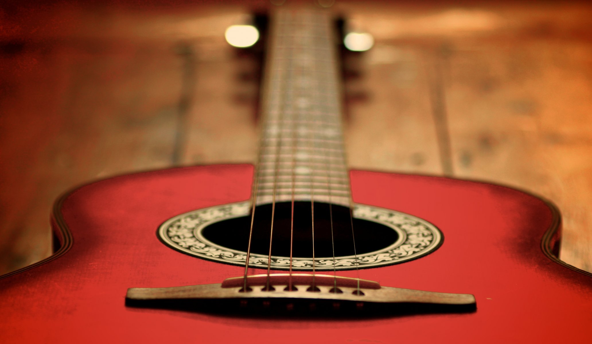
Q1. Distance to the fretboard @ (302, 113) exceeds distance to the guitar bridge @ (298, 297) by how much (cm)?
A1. 18 centimeters

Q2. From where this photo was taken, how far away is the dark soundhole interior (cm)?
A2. 42 centimeters

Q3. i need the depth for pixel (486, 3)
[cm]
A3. 73 centimeters

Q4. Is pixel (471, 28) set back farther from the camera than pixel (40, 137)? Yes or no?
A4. Yes

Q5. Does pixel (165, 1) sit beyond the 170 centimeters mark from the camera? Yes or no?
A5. No

